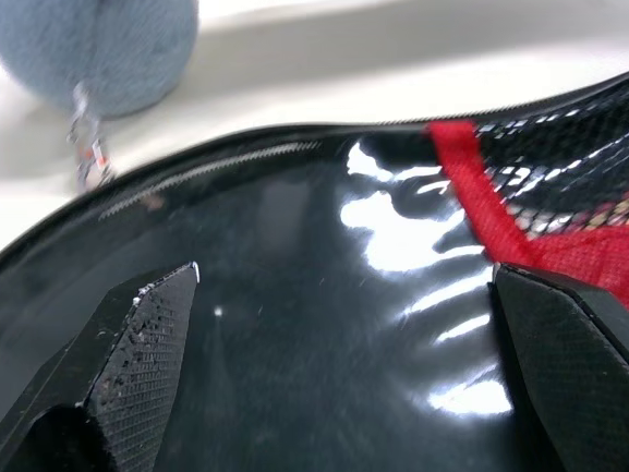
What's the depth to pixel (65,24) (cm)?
13.5
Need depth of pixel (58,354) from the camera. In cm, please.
6.2
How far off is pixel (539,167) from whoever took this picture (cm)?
11.7
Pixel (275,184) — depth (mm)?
122
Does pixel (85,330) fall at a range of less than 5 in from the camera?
yes
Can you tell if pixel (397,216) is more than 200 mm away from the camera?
no
